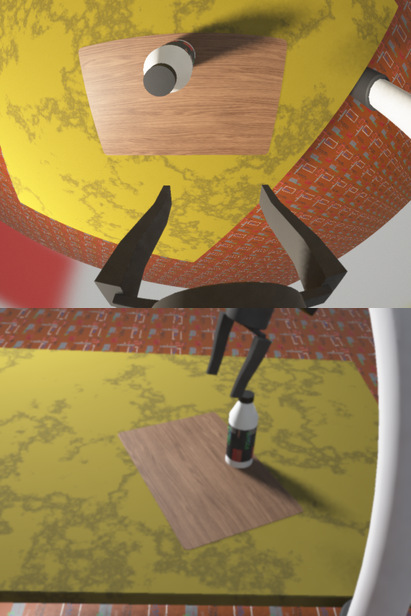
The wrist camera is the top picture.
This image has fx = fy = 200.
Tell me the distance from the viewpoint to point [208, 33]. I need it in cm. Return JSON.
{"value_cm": 26.9}

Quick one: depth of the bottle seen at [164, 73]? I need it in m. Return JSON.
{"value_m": 0.162}

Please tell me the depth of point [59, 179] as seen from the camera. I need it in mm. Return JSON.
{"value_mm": 463}

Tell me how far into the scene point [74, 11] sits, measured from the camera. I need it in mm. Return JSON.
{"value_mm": 222}

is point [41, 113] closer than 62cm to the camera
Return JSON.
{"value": true}

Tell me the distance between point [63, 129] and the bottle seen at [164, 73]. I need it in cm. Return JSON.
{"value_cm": 35.4}

